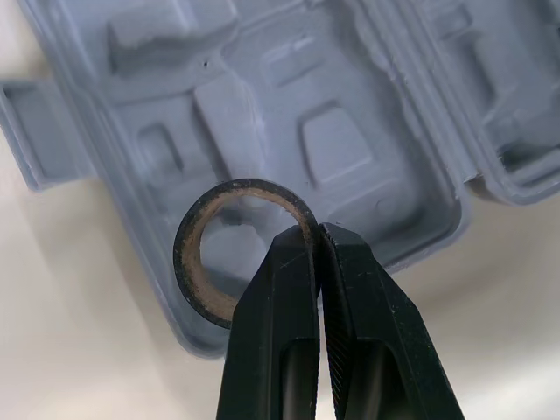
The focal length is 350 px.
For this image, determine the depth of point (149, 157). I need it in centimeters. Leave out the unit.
13.5

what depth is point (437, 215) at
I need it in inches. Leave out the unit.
5.4

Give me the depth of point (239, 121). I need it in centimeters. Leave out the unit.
13.8

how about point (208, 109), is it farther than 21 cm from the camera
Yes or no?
No.

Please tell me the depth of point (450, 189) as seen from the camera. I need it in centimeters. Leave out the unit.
13.5

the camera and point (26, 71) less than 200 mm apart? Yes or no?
Yes.

